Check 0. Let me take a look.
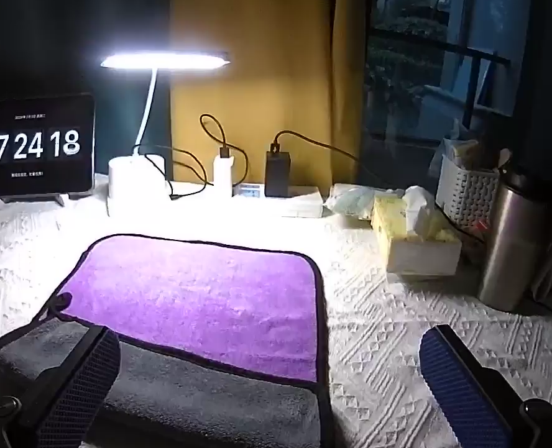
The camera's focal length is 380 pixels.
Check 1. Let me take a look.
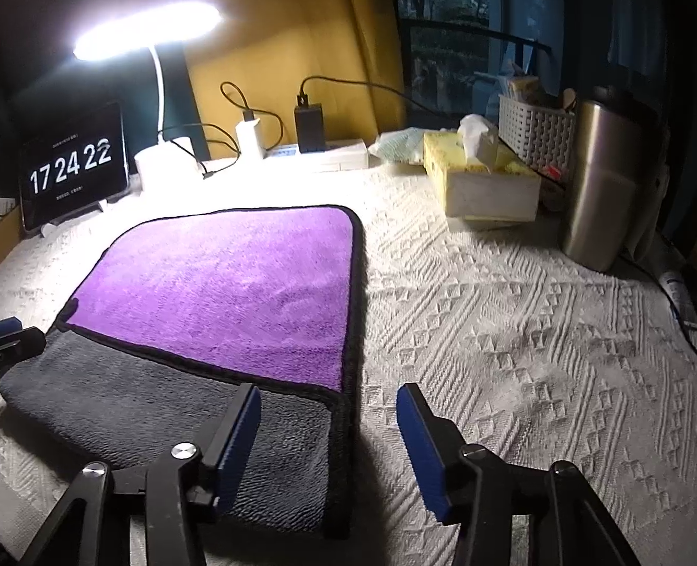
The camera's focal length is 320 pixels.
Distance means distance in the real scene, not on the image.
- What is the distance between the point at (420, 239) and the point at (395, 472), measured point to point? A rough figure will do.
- roughly 8 inches
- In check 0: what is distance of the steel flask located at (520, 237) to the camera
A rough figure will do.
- roughly 15 inches
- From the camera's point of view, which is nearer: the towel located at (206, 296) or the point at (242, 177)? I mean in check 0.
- the towel located at (206, 296)
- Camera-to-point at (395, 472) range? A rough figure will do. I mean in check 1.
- roughly 6 inches
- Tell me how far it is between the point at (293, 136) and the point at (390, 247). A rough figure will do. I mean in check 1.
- roughly 12 inches
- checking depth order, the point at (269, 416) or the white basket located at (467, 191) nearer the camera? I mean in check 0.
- the point at (269, 416)
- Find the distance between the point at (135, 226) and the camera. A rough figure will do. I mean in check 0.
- roughly 21 inches
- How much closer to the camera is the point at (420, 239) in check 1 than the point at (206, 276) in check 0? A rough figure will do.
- 6 inches
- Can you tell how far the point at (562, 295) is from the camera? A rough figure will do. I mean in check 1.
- roughly 9 inches
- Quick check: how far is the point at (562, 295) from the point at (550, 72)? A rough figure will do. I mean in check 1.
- roughly 89 inches
